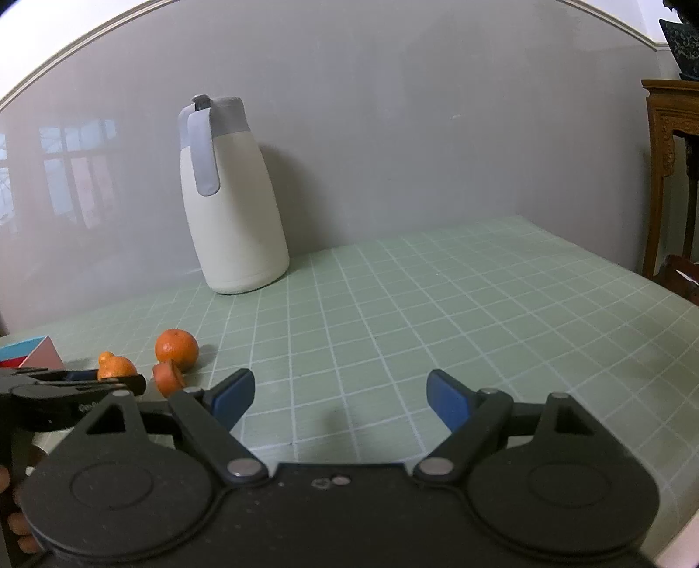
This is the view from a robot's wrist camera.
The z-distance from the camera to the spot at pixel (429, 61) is 0.440 m.
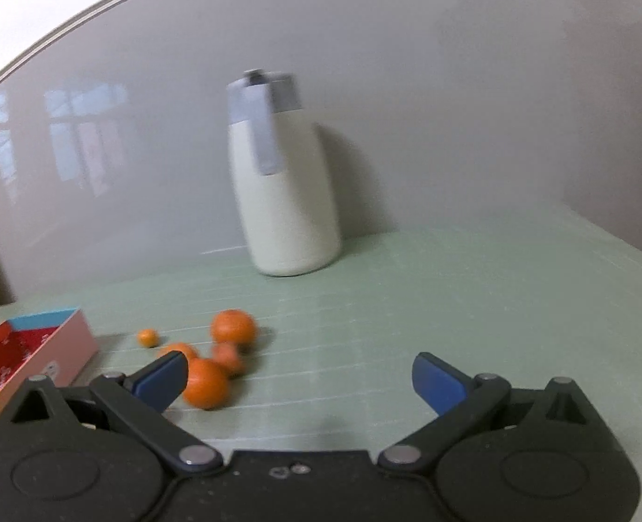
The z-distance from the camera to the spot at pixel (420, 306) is 0.335 m.
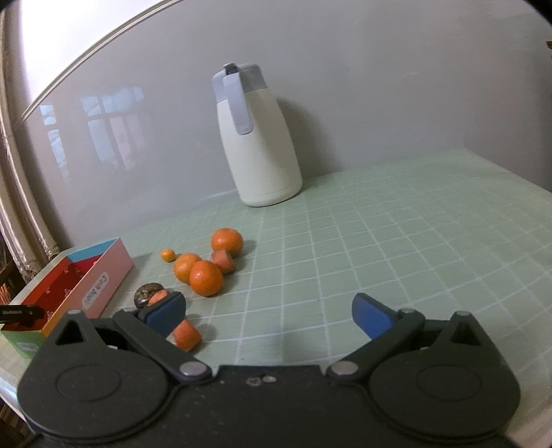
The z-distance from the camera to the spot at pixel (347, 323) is 0.193 m.
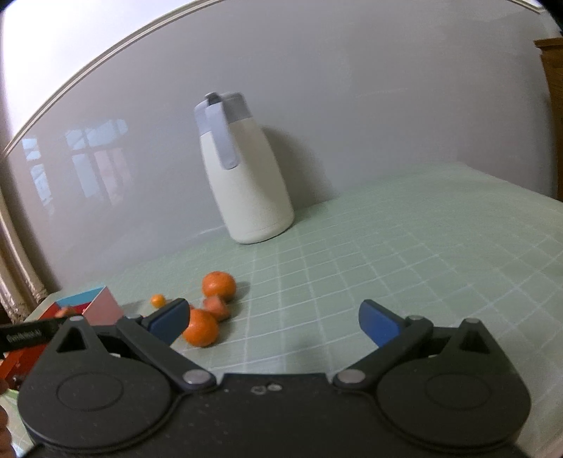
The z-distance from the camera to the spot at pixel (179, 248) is 0.586 m.
